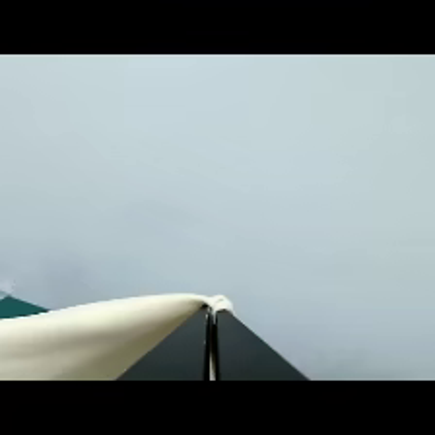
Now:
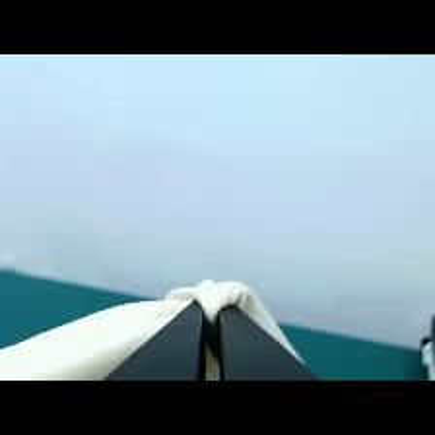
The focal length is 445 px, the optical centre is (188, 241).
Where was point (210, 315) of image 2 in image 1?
moved
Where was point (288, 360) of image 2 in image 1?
on the gripper
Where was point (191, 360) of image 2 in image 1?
on the gripper
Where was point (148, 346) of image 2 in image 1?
on the gripper
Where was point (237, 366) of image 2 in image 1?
on the gripper
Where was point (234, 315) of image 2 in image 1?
on the gripper
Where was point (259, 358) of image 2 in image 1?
on the gripper
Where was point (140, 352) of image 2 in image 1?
on the gripper
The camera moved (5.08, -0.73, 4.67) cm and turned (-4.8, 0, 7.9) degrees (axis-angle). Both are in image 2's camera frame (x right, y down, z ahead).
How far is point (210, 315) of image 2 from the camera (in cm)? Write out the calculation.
Match in image 1: it moved, so can't triangulate
Depth ≈ 14.7 cm
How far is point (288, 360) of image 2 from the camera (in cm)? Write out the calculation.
Match in image 1: it moves with the camera, so can't triangulate
Depth ≈ 11.1 cm
